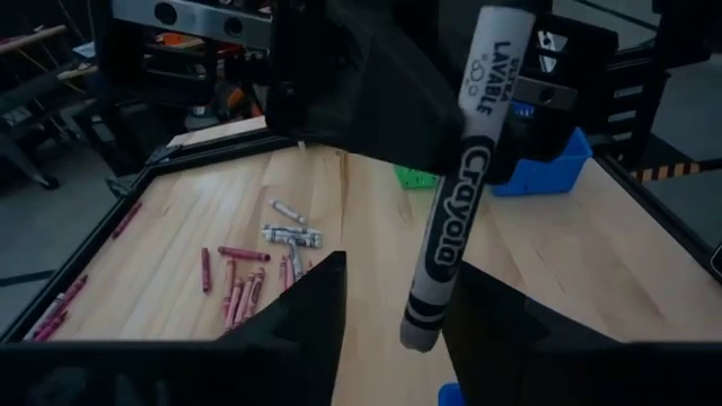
Test item: indicate whether the red-pink crayon located at (237, 253) is located left or right of the gripper. Return JSON.
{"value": "left"}
What's the camera depth reading for the red-pink crayon located at (237, 253)? (Unit: cm) No need to be exact. Return JSON.
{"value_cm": 47}
